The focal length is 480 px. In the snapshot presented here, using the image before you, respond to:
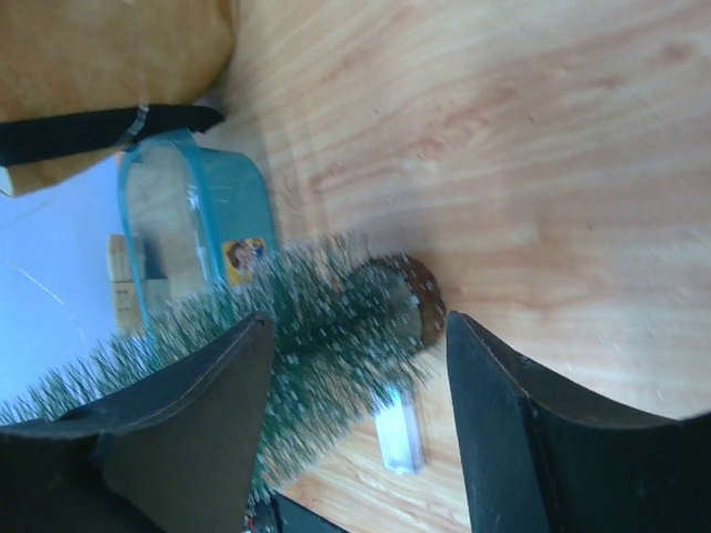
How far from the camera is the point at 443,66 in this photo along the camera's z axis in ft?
0.999

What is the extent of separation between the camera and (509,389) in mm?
83

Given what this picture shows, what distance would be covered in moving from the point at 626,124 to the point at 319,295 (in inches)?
7.34

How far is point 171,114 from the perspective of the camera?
17.11 inches

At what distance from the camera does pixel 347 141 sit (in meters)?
0.385

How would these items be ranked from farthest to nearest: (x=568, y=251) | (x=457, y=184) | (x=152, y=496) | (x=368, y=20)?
(x=368, y=20) → (x=457, y=184) → (x=568, y=251) → (x=152, y=496)

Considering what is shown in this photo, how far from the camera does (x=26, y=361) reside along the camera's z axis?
78.7cm

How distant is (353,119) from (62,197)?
26.86 inches

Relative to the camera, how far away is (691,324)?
23.0 cm

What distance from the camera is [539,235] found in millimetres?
280

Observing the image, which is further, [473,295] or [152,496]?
[473,295]

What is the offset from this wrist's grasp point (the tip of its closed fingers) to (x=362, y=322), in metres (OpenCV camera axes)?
(0.009, 0.017, 0.140)

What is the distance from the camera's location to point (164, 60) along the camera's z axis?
1.447ft

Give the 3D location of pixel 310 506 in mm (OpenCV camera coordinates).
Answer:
(-53, 282, 559)

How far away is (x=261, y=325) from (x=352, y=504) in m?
0.425

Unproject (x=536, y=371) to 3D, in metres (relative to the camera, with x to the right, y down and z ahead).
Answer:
(0.035, 0.020, 0.092)

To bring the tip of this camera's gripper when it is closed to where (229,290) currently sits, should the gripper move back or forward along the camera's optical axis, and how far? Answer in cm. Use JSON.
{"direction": "forward", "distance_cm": 13.8}

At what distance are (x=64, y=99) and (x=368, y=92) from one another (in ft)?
0.821

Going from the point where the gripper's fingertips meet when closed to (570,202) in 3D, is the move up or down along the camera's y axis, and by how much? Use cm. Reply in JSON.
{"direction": "up", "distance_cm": 5.3}

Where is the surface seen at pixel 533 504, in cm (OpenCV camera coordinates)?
(2.6, 3.5, 7.0)

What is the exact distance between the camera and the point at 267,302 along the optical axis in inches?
10.90

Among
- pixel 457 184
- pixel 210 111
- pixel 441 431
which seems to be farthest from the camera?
pixel 210 111

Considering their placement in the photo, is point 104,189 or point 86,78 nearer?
point 86,78

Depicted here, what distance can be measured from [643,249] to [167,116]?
392mm

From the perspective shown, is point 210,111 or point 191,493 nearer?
point 191,493

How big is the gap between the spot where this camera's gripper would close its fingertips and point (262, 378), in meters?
0.030

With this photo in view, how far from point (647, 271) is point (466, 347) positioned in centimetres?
17.7
